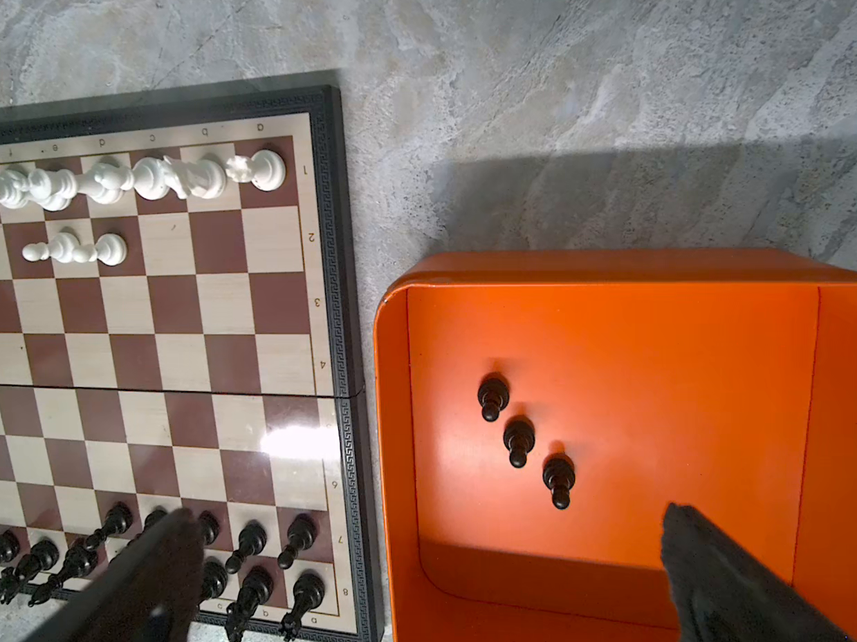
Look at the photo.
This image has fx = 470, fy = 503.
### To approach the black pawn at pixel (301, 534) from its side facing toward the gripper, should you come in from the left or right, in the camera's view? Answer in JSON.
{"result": "right"}

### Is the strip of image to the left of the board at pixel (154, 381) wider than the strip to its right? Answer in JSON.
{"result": "no"}

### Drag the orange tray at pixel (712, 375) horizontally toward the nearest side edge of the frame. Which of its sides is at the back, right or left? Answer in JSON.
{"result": "left"}

